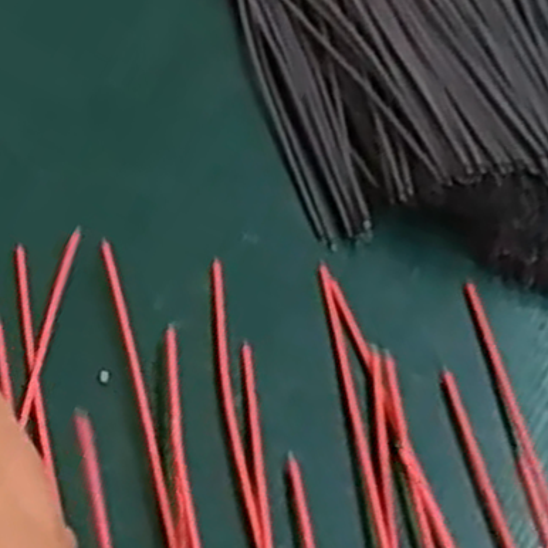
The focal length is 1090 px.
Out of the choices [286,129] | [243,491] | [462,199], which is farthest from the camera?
[286,129]

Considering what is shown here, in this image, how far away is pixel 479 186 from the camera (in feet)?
0.81

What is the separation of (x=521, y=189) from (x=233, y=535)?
0.10 meters

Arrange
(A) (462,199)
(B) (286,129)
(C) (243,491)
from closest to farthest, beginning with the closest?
(C) (243,491) < (A) (462,199) < (B) (286,129)

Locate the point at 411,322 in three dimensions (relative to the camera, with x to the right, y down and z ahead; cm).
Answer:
(3.1, 1.1, 25.4)

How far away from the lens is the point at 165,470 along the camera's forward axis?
21.7 cm

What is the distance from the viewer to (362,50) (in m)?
0.28

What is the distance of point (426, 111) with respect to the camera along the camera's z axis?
0.856 feet

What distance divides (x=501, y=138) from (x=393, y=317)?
1.86 inches

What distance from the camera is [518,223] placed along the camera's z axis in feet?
0.82

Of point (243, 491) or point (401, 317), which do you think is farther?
point (401, 317)

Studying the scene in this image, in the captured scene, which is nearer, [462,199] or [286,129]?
[462,199]

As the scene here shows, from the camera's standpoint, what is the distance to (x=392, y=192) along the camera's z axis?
0.26 meters

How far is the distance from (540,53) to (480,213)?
1.97 inches

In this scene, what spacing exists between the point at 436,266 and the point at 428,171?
22mm

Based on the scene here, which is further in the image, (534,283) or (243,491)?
(534,283)

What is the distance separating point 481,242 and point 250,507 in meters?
0.08

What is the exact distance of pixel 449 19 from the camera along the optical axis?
0.912 feet

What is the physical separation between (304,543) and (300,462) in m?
0.02

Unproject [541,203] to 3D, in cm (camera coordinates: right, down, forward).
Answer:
(5.9, -1.6, 24.6)

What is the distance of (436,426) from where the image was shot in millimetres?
231

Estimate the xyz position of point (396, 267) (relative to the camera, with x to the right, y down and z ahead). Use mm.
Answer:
(28, -2, 258)

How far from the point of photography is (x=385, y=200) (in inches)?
10.17
